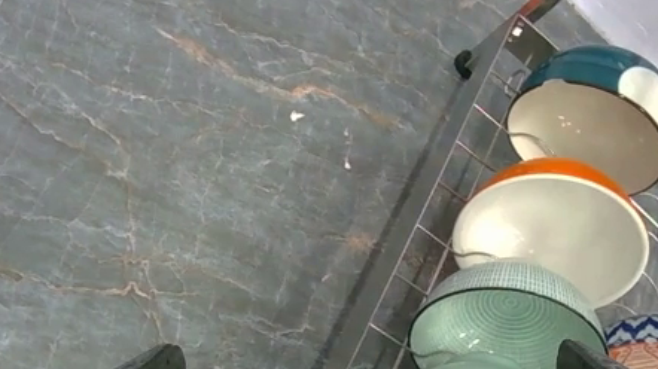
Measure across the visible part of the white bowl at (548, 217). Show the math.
Real size ≈ 11.2 cm
Edges: (465, 206), (646, 260)
Size in the image = √((646 − 465)² + (260 − 206)²) = 189 px
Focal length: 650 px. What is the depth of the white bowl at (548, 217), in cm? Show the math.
Depth = focal length × real size ÷ size in the image = 650 × 11.2 ÷ 189 = 38.5 cm
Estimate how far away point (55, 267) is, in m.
0.340
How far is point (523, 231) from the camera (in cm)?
40.0
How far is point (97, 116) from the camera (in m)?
0.371
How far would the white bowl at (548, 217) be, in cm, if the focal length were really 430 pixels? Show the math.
Depth = focal length × real size ÷ size in the image = 430 × 11.2 ÷ 189 = 25.5 cm
